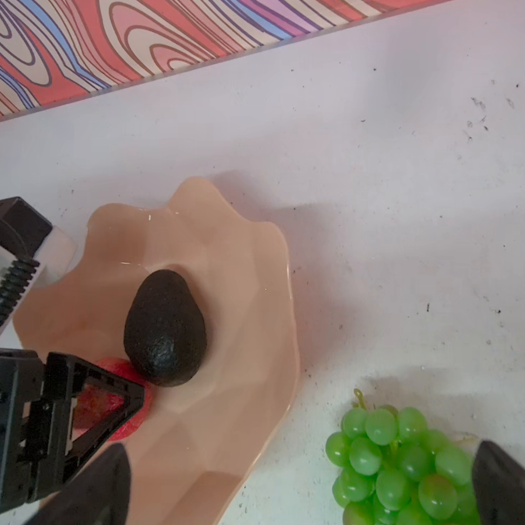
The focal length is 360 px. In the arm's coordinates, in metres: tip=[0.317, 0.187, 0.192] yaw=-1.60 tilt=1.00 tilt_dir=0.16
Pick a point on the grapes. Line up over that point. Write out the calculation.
Grapes: pixel (404, 482)
Spot straight below the gripper: (361, 464)
Error right in the picture ≈ 0.023 m
Error up in the picture ≈ -0.008 m
Picture right, in the arm's axes = (cos(yaw), sin(yaw)) = (cos(-1.60), sin(-1.60)) = (-0.029, -1.000)
Picture up, in the arm's axes = (-sin(yaw), cos(yaw)) = (1.000, -0.029)
Move = error right × picture right + error up × picture up = 0.023 × (-0.029, -1.000) + (-0.008) × (1.000, -0.029) = (-0.009, -0.023) m
Target = tip + move = (0.317, 0.187) + (-0.009, -0.023) = (0.308, 0.164) m
Distance to move = √((-0.009)² + (-0.023)²) = 0.025 m
Already lined up (within 0.02 m)? 0.025 ≥ 0.02, so no
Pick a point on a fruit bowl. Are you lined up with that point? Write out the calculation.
Fruit bowl: pixel (246, 292)
Spot straight below the gripper: (361, 464)
Error right in the picture ≈ -0.089 m
Error up in the picture ≈ 0.119 m
Picture right, in the arm's axes = (cos(yaw), sin(yaw)) = (cos(-1.60), sin(-1.60)) = (-0.029, -1.000)
Picture up, in the arm's axes = (-sin(yaw), cos(yaw)) = (1.000, -0.029)
Move = error right × picture right + error up × picture up = -0.089 × (-0.029, -1.000) + 0.119 × (1.000, -0.029) = (0.122, 0.086) m
Target = tip + move = (0.317, 0.187) + (0.122, 0.086) = (0.439, 0.273) m
Distance to move = √(0.122² + 0.086²) = 0.149 m
Lined up (within 0.02 m)? 0.149 ≥ 0.02, so no
